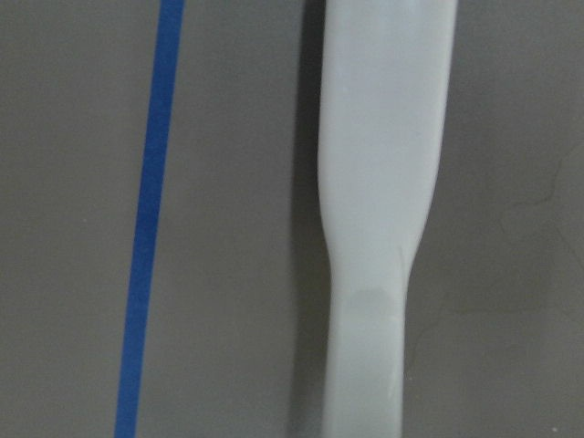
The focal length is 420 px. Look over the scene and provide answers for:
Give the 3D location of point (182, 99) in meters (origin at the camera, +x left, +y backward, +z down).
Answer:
(0.048, -0.183, -0.051)

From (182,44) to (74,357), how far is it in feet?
0.497

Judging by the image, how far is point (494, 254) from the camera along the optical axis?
7.35 inches

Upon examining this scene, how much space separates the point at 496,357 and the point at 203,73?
0.182 m

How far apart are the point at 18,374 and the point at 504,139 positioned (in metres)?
0.247

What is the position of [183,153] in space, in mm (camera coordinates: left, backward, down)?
(48, -185, -28)

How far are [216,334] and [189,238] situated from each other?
0.046m

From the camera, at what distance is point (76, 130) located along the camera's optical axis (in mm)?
186

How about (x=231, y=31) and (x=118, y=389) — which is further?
(x=118, y=389)

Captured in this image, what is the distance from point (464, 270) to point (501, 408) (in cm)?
6.8

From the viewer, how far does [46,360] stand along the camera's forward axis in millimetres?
199

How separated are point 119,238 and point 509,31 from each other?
7.49 inches

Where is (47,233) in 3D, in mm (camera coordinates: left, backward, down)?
(111, -192, 7)

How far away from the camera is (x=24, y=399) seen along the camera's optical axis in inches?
7.95

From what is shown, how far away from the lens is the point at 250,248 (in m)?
0.190

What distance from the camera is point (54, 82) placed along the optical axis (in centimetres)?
18.3

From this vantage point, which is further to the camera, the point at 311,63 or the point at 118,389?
the point at 118,389

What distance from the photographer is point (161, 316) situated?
7.66 inches

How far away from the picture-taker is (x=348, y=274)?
173 mm

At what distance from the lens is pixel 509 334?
191mm
